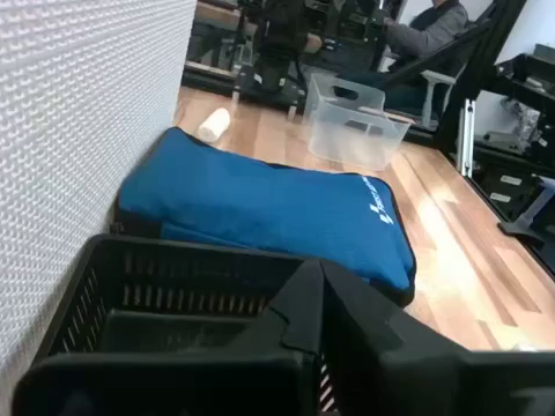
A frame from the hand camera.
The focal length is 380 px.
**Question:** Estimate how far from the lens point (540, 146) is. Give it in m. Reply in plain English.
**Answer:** Close to 0.791 metres.

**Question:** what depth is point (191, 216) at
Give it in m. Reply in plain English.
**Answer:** Depth: 0.259 metres.

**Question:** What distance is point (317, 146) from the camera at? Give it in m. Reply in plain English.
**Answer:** Point (317, 146) sits about 0.566 metres away.

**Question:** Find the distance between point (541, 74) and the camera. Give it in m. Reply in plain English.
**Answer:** 0.769 metres, roughly.

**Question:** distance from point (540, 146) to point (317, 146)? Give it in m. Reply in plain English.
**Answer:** Looks like 0.561 metres.

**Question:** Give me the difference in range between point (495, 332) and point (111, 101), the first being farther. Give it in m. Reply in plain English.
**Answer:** 0.118 metres.

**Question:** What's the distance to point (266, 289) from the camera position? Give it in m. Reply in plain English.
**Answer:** 0.255 metres or so.

